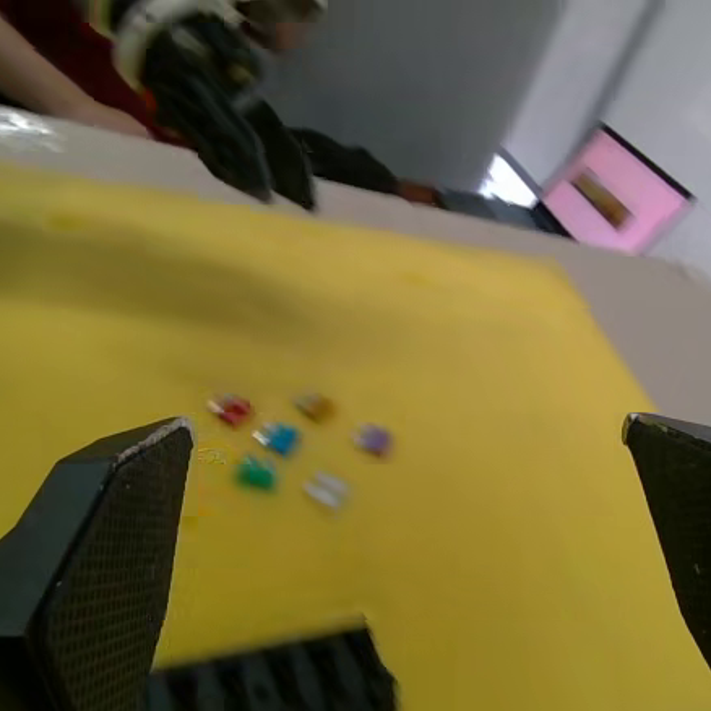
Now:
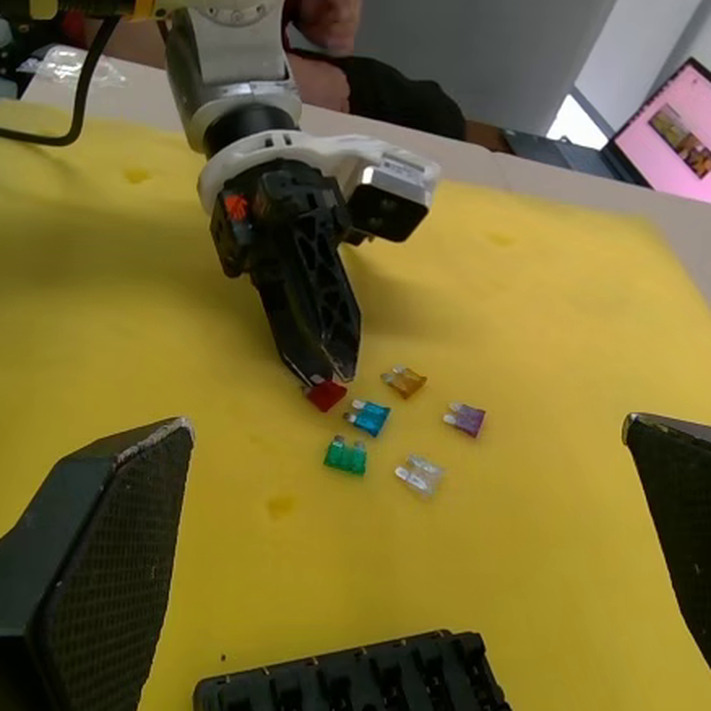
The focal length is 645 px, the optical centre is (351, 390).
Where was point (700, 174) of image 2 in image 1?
[617, 227]
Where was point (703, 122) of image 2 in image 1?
[618, 181]
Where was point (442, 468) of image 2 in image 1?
[349, 485]
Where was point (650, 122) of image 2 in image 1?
[573, 182]
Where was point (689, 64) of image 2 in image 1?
[601, 129]
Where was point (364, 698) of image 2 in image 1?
[256, 684]
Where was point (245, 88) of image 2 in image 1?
moved
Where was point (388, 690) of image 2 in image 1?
[280, 674]
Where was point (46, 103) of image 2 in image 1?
out of view
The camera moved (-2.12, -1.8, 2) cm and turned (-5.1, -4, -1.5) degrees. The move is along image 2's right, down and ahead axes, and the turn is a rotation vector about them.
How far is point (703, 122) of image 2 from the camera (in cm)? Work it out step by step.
Match in image 1: (618, 181)
Lens distortion: too large to triangulate
Depth by eye ≈ 116.5 cm
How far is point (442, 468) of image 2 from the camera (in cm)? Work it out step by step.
Match in image 1: (349, 485)
Lens distortion: small
Corrected for the turn = (349, 485) rotated by (5.1, 4, 1.5) degrees = (392, 428)
Disparity in x = 392 − 442 = -50 px
Pixels from centre = 392 − 351 = 41 px
Depth = (focal length × move right − pixels from centre × move ahead) ÷ disparity = (645 × (-2.12) − 41 × 2) ÷ (-50) = (-1367.4 − 82) ÷ (-50) = -1449.4 ÷ (-50) = 29.0 cm
